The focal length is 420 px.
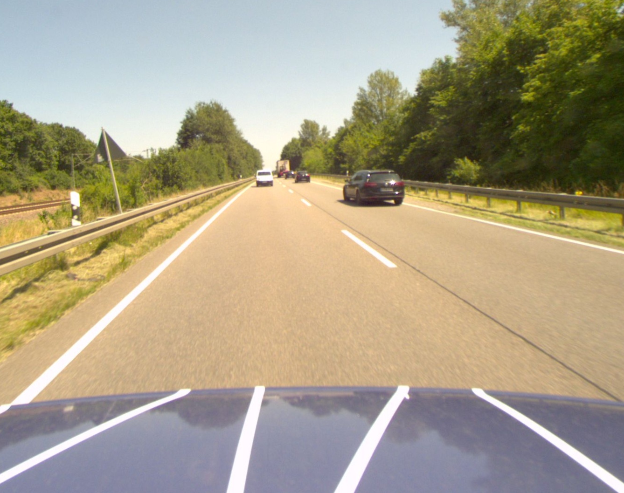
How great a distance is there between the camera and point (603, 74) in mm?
17451

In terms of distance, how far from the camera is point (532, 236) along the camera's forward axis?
10314 millimetres

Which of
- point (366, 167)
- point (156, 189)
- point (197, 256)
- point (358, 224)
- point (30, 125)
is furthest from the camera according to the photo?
point (30, 125)

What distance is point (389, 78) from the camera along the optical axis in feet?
250

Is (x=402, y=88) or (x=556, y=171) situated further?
(x=402, y=88)

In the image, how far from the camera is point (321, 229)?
11.9 m

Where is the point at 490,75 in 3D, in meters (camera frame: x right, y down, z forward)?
(12.45, -12.18, 30.18)

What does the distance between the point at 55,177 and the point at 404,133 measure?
6299 centimetres

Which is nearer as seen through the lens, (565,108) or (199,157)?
(565,108)

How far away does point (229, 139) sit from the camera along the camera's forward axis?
62851 mm

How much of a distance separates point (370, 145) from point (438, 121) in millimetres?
21254

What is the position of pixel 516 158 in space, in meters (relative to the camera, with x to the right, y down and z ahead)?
(10.14, -4.57, 22.44)

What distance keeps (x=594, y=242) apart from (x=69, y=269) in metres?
9.88

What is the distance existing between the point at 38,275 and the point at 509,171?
2184cm

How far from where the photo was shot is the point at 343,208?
1773 centimetres

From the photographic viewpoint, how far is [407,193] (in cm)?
1541

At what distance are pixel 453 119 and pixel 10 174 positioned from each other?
231ft

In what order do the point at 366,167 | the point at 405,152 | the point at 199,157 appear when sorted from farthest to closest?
the point at 366,167, the point at 199,157, the point at 405,152

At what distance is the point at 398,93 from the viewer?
75.9 meters

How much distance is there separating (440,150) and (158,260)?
29.1 m

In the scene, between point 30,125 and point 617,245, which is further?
point 30,125

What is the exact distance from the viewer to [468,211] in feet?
49.7

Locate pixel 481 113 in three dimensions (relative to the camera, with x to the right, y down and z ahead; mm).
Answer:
(11912, -9677, 30959)
